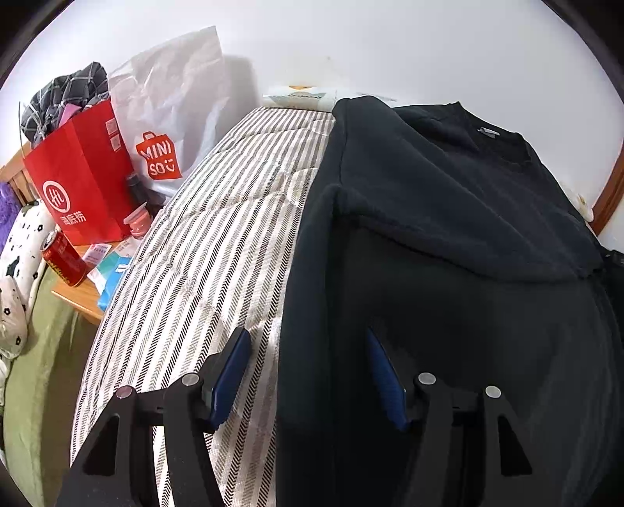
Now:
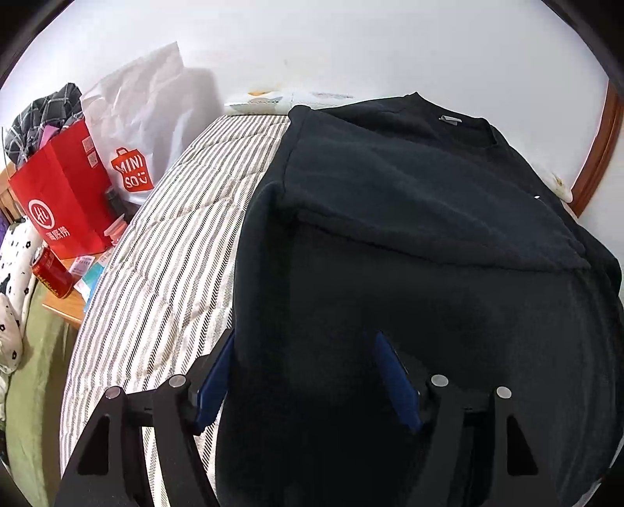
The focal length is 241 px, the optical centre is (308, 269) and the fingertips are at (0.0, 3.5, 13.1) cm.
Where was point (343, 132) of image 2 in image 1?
[395, 136]
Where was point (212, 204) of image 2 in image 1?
[262, 197]
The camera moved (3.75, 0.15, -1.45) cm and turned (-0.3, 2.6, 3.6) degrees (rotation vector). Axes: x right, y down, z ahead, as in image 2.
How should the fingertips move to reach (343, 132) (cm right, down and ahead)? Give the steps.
Same point in image 1: (395, 136)
Lens distortion: too large to triangulate
Depth by eye ≈ 25.8 cm
Right of the camera ≈ 4.4 cm
Down from the camera ≈ -16.7 cm
From the fingertips = (right, down, depth) - fingertips = (4.4, -16.7, 25.8) - (0.0, 3.5, 13.1) = (4.4, -20.2, 12.7) cm
Is that point where the fingertips would close? no
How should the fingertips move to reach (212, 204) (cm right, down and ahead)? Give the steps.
Same point in image 1: (262, 197)
Lens distortion: too large to triangulate
Depth by eye ≈ 20.5 cm
Right of the camera ≈ -8.8 cm
Down from the camera ≈ -6.1 cm
From the fingertips = (right, down, depth) - fingertips = (-8.8, -6.1, 20.5) - (0.0, 3.5, 13.1) = (-8.8, -9.6, 7.4) cm
Is that point where the fingertips would close? no
